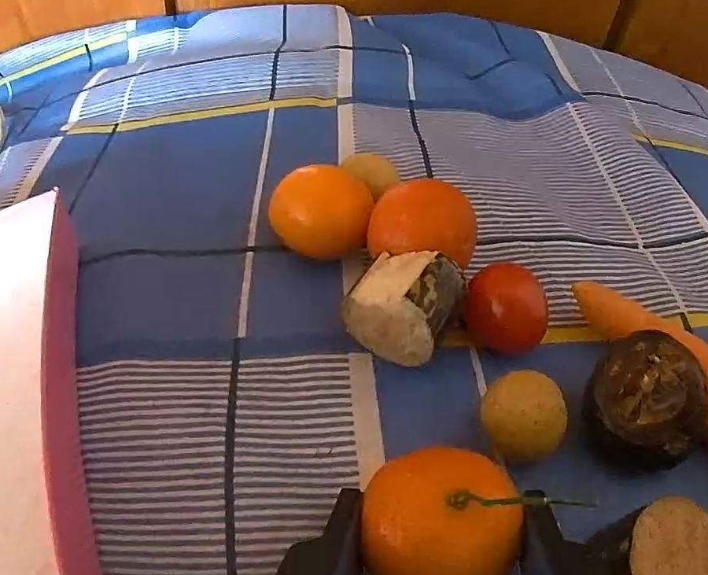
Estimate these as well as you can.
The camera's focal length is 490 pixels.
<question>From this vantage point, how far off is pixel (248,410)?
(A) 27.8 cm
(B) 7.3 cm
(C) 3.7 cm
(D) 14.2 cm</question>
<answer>D</answer>
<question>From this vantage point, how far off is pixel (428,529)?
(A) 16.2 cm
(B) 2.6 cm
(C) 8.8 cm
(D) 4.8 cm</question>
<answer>C</answer>
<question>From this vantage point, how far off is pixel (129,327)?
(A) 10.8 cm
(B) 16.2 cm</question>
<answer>B</answer>
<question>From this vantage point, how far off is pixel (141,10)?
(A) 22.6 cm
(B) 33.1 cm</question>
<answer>B</answer>
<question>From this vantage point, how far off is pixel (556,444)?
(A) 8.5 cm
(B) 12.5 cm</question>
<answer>B</answer>
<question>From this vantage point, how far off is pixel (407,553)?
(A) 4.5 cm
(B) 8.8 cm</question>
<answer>B</answer>
